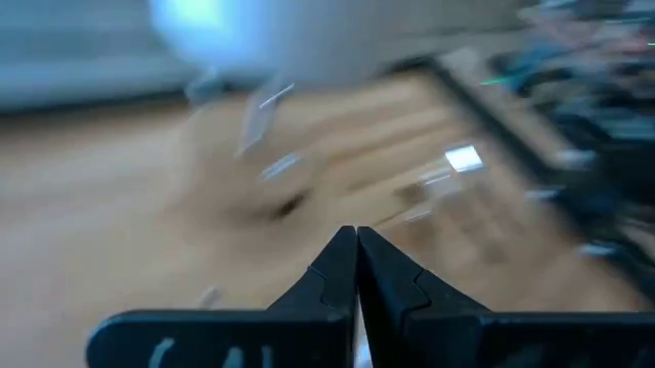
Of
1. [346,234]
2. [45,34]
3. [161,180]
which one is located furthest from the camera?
[45,34]

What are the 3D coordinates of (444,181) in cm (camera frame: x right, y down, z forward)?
(16.5, -1.0, 47.6)

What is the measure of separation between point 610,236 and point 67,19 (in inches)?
32.14

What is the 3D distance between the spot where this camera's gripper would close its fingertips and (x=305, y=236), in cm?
24.0

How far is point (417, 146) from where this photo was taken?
50.4cm

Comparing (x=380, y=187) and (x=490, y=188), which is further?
(x=490, y=188)

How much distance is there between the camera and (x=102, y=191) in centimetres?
30.1

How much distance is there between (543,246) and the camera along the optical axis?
18.13 inches

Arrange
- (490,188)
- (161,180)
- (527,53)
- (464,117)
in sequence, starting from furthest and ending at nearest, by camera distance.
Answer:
(527,53), (464,117), (490,188), (161,180)

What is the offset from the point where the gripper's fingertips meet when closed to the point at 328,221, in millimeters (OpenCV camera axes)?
(-12, 18, 257)

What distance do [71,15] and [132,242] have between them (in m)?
0.348

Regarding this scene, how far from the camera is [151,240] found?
0.952 feet

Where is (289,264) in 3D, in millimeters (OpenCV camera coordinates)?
(-39, 73, 320)

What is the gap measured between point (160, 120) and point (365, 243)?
0.358 meters

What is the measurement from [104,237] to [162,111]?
0.165m

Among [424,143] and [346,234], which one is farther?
[424,143]

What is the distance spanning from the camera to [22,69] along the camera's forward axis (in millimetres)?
351

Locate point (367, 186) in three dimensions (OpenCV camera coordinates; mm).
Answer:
(48, -2, 419)

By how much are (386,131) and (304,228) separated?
0.748 ft

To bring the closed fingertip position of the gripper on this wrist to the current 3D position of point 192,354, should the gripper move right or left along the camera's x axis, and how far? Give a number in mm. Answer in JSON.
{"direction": "left", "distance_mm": 25}

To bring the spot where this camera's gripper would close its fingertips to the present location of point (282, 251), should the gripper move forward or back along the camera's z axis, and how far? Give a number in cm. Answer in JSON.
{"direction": "forward", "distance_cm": 21.6}

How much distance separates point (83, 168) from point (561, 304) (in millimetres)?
551

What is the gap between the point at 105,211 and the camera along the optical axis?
29.2 cm

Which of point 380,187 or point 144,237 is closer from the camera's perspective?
point 144,237

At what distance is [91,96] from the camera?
0.359 m

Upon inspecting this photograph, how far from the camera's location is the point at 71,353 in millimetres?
226

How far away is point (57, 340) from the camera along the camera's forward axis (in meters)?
0.228
